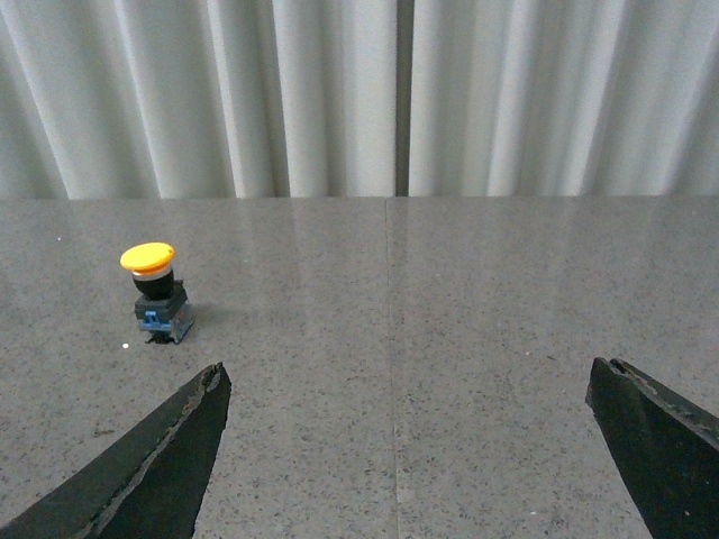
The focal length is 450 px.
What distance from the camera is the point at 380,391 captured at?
31.8cm

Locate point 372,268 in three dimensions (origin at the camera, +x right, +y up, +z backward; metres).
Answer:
(0.013, 0.006, -0.469)

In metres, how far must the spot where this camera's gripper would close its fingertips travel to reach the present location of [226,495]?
0.199

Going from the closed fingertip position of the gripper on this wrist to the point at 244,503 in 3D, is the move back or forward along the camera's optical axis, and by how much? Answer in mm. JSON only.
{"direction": "forward", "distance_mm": 145}

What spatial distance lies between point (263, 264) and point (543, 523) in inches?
13.79

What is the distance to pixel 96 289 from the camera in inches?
17.34

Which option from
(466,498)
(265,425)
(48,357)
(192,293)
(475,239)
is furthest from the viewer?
(475,239)

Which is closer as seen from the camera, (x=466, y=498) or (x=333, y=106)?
(x=466, y=498)

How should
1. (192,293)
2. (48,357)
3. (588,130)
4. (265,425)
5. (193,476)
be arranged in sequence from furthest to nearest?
(588,130)
(192,293)
(48,357)
(265,425)
(193,476)

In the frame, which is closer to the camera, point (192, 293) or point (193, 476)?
point (193, 476)

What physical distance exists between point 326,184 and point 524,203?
291 mm

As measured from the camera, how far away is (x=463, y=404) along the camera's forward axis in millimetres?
305

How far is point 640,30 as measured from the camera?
1.862 feet

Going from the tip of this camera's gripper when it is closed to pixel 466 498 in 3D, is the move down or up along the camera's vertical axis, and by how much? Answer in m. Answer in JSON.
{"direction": "down", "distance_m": 0.102}

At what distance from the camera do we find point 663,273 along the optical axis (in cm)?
45.5

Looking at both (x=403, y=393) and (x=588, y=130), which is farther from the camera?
(x=588, y=130)

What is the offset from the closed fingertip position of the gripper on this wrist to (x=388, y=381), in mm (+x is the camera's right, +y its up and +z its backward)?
(12, -55, -225)

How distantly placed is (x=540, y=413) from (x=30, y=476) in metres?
0.318

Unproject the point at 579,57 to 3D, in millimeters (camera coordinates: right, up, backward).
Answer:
(289, 287, -585)

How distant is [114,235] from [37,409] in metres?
0.294

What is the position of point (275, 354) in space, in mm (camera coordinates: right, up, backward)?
(-66, -63, -353)

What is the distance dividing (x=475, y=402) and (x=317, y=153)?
1.512 ft

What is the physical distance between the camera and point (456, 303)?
0.411 meters

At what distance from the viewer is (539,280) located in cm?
44.5

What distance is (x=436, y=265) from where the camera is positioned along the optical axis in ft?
1.558

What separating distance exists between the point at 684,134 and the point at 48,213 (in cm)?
88.9

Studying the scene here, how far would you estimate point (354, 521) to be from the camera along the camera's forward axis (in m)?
0.236
